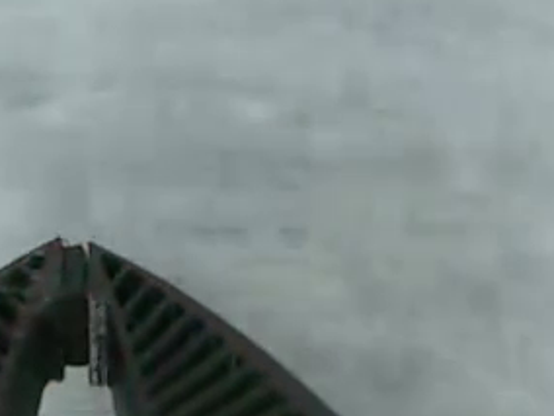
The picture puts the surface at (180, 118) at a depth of 14.2 centimeters.
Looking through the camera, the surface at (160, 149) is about 14.1 centimeters away.
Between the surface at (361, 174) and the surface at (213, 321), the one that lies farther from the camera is the surface at (361, 174).
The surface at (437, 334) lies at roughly 16.2 centimeters from the camera.
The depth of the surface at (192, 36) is 14.1 centimeters.
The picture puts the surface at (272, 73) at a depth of 14.6 centimeters.
